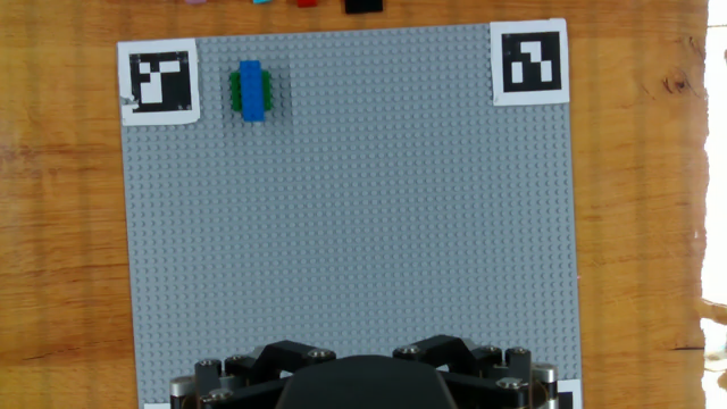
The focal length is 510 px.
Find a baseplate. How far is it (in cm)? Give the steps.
Location: (352, 226)
Edge pixels: (127, 223), (571, 197)
Size in pixels = √((571 − 127)² + (223 − 197)²) = 445 px
True size ≈ 38.2 cm
Depth = focal length × true size / size in pixels = 510 × 38.2 / 445 = 43.8 cm
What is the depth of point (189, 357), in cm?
44.3
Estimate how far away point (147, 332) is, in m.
0.443
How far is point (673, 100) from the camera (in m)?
0.444
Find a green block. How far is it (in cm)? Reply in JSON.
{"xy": [235, 74], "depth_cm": 43.6}
